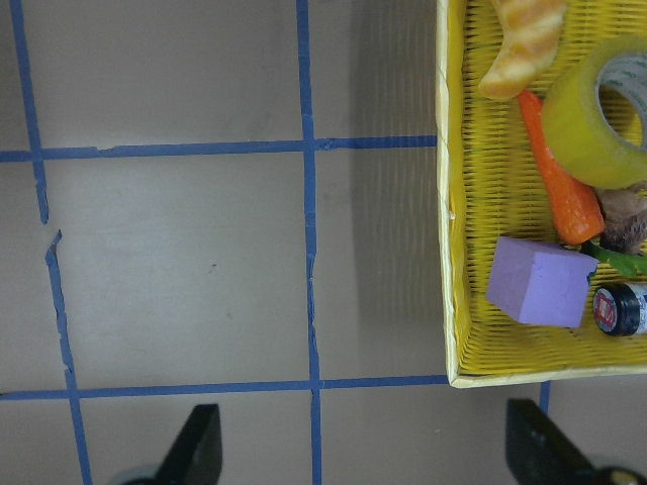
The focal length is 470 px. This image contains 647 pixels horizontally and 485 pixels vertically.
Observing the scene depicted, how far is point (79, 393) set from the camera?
467 mm

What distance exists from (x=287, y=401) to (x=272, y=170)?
23.1 cm

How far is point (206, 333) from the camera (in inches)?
17.92

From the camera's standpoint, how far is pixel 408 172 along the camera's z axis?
424 mm

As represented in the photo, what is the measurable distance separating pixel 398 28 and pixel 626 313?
315 millimetres

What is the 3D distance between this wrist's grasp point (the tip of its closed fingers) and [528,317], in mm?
269

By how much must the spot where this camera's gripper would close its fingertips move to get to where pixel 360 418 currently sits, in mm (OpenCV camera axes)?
(24, 120, 317)

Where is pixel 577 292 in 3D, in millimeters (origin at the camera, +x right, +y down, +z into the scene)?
(207, 40, 385)

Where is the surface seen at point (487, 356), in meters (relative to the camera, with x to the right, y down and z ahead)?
(0.142, 0.098, 0.410)

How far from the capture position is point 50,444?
47.9 cm

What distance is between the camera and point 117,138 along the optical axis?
0.414 metres

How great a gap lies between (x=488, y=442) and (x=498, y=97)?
34.2 cm

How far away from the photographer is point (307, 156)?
0.420 metres

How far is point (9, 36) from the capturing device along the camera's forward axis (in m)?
0.394

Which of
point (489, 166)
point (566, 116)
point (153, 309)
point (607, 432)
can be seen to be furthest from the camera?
point (607, 432)

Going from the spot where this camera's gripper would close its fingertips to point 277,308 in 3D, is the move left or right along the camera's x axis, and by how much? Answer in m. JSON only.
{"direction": "left", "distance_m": 0.058}

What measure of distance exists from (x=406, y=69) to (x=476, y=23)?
0.067 meters

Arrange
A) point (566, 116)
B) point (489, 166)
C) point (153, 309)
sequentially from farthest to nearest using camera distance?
point (153, 309) > point (489, 166) > point (566, 116)

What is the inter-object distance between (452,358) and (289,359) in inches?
6.29

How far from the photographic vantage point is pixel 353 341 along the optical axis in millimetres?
459

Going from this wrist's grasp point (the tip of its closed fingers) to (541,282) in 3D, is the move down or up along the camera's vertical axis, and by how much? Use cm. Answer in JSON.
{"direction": "up", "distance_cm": 2.7}

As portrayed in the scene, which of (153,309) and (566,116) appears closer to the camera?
(566,116)

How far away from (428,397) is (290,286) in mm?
181

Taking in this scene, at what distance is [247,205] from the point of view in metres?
0.428

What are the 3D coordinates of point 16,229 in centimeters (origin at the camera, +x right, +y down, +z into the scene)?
(-28.3, -1.3, 43.0)

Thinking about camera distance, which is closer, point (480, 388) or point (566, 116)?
point (566, 116)

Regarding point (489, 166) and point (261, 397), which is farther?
point (261, 397)
